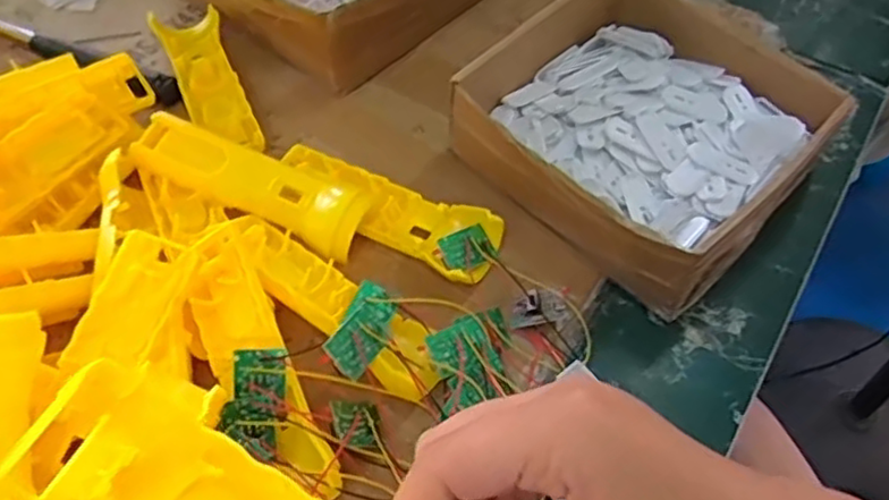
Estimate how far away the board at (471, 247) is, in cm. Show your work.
Edge pixels: (441, 259), (490, 240)
Actual span ≈ 3.4 cm
Span in the image = √((490 − 441)² + (259 − 240)²) = 53 px
Focal length ≈ 730 px
Distance = focal length × actual span / span in the image = 730 × 3.4 / 53 = 46.8 cm
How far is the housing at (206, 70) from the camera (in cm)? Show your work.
Edge pixels: (209, 6), (263, 151)
Actual span ≈ 11.8 cm
Span in the image = √((263 − 209)² + (151 − 6)²) = 155 px
Distance = focal length × actual span / span in the image = 730 × 11.8 / 155 = 55.6 cm
